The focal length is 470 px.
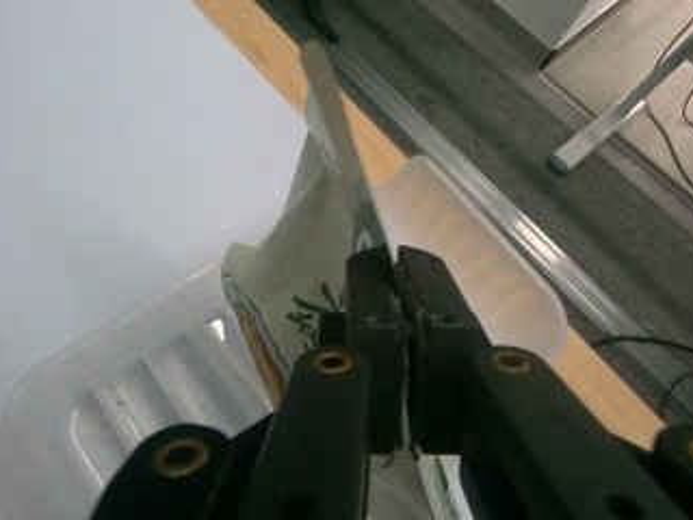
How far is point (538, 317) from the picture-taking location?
241 mm

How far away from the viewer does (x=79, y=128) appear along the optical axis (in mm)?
319

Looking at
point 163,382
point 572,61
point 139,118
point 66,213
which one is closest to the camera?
point 163,382

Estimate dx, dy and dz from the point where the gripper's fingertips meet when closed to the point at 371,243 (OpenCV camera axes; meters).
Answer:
(-0.003, -0.011, 0.008)

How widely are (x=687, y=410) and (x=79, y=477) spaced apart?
1.373 m

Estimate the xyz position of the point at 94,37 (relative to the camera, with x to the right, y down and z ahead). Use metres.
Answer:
(-0.190, -0.168, 0.354)

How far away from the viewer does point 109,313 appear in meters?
0.274

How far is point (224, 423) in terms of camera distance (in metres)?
0.262

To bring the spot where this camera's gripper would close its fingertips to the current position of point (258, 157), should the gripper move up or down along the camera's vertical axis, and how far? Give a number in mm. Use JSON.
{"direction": "up", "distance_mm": 82}

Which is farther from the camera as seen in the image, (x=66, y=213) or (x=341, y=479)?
(x=66, y=213)

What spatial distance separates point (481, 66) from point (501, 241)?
4.749 feet

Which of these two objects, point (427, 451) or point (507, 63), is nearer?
point (427, 451)

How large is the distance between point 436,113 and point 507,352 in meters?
1.387

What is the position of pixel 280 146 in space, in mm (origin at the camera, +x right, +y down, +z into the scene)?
(-49, -85, 353)

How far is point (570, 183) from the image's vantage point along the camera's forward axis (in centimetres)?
137.3

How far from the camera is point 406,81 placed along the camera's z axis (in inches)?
54.97

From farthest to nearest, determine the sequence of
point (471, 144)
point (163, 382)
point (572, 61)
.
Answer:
point (572, 61)
point (471, 144)
point (163, 382)

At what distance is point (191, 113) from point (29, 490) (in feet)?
0.828

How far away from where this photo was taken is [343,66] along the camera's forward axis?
4.464 ft

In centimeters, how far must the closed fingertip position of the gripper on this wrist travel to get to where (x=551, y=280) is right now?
121.8

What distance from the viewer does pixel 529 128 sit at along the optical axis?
1431 mm

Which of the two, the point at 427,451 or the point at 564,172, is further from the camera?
the point at 564,172

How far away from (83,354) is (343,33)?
1378 mm

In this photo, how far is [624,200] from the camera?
1398 mm

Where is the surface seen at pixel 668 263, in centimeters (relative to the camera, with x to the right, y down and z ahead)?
(92.3, 0.9, 133.4)

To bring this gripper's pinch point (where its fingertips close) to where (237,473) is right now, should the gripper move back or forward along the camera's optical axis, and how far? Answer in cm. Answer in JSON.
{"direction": "back", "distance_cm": 5.5}
